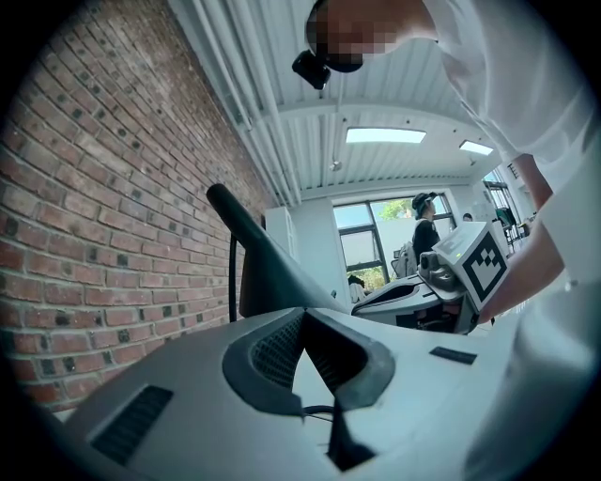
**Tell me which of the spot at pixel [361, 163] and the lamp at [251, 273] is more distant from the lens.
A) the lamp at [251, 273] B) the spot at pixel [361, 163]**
B

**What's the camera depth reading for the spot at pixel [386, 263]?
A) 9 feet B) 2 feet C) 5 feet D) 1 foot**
A

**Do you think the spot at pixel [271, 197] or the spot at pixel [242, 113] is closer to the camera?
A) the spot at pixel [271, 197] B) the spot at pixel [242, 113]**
B

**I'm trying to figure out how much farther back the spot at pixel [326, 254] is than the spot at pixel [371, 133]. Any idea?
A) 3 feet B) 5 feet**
B

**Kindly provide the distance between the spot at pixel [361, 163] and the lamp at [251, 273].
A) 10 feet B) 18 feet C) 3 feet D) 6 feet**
A

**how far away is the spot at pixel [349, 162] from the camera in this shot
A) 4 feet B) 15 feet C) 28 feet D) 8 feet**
D

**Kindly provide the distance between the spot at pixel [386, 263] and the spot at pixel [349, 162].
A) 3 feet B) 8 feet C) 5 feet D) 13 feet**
B

